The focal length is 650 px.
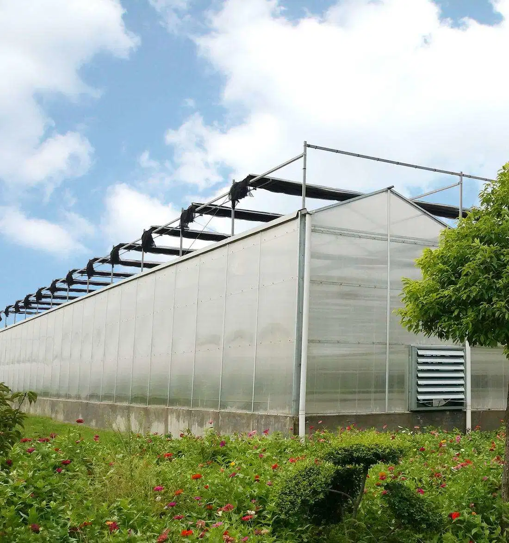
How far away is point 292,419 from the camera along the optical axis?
12609 mm

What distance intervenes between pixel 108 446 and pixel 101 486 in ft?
6.83

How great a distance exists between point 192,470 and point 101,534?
7.50 feet

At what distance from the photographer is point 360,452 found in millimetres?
6285

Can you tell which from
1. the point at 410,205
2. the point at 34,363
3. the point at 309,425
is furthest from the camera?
the point at 34,363

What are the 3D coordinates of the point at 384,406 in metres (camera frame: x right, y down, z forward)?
(2.79, 2.89, 14.02)

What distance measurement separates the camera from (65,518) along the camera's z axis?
234 inches

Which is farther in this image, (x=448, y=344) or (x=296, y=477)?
(x=448, y=344)

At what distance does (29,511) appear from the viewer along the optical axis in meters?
5.73

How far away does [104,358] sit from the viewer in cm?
2427

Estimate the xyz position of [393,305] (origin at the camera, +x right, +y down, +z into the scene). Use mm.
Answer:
(3057, 743, 14383)

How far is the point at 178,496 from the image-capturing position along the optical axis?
6785 millimetres

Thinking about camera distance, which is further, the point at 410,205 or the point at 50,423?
the point at 50,423

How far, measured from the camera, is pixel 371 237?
1442 centimetres

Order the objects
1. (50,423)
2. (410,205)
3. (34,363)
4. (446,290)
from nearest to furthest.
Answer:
(446,290), (410,205), (50,423), (34,363)

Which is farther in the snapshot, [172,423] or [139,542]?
[172,423]

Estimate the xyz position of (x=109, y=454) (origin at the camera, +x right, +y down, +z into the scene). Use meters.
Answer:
(-1.79, 2.26, 8.07)

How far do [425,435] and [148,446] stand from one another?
5514 millimetres

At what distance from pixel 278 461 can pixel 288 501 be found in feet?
9.07

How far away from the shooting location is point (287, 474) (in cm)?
744

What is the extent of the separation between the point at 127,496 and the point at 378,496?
9.22 feet

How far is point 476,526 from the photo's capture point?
22.2 ft

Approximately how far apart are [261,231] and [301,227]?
155 centimetres
